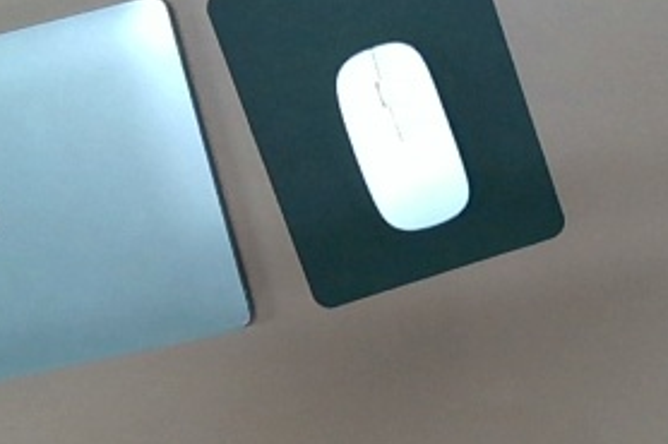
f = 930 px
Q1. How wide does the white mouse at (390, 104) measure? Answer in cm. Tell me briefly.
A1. The real width of the white mouse at (390, 104) is roughly 5.8 cm.

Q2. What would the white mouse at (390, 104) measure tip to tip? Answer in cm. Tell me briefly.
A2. The actual length of the white mouse at (390, 104) is close to 11.4 cm.

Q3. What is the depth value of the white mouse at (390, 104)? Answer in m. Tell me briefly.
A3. The camera sees the white mouse at (390, 104) at a depth of 0.561 m.

